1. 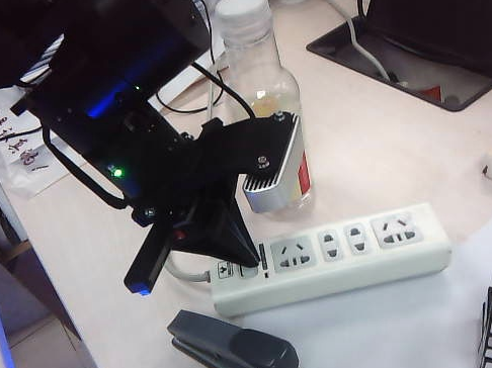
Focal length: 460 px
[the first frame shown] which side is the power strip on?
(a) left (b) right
b
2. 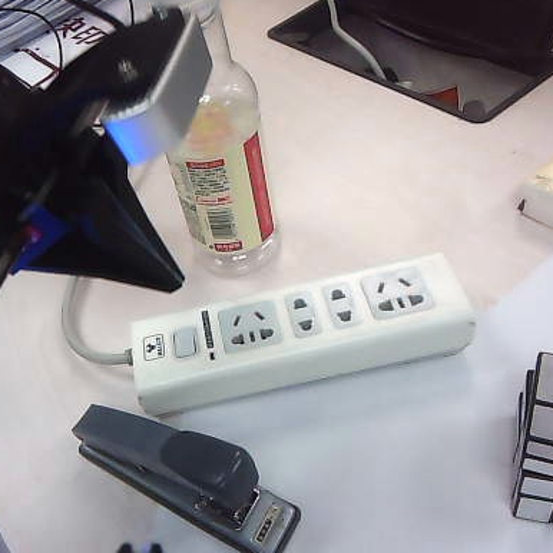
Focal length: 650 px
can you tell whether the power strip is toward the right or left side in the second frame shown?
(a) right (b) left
a
